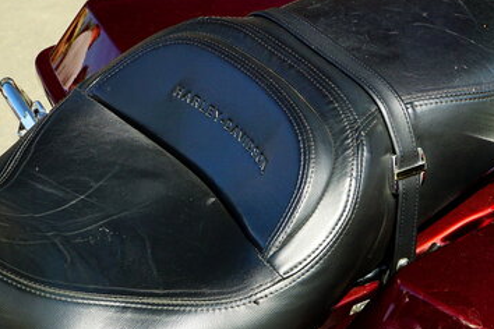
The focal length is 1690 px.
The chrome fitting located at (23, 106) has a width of 0.03 m.
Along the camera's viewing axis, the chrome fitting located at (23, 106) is 2.13 m out.
